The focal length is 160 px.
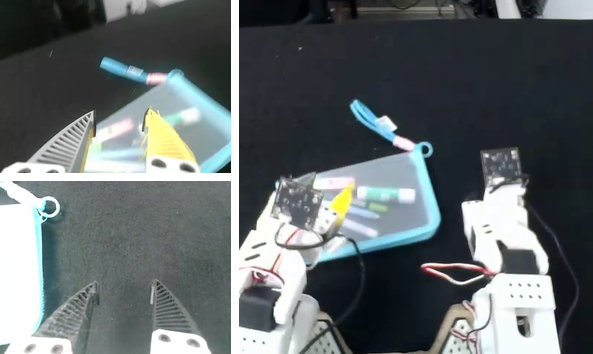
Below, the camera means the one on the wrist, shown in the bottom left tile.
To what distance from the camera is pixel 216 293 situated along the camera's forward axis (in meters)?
0.18

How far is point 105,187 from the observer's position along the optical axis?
0.21 m

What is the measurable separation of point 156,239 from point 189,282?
60mm

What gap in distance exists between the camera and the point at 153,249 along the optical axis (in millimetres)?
187

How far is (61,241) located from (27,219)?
42 millimetres

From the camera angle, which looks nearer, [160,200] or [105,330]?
[105,330]

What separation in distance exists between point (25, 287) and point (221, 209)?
244mm

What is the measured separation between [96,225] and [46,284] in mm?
86

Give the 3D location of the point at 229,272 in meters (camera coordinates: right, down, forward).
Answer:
(0.130, 0.008, 0.184)

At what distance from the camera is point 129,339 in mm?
158

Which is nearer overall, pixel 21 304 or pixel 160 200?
pixel 21 304

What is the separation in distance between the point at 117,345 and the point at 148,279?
72mm

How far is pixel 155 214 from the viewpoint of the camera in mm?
200

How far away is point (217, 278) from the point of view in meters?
0.18

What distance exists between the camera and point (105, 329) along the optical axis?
15.9cm

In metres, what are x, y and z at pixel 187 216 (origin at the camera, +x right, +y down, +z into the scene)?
(0.091, -0.060, 0.201)

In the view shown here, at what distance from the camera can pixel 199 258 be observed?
7.37 inches

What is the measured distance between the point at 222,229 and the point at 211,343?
131 millimetres

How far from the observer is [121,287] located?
17.2 cm

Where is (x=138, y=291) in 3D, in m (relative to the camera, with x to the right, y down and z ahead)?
(0.027, 0.027, 0.172)

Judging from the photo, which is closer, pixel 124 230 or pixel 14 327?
pixel 14 327
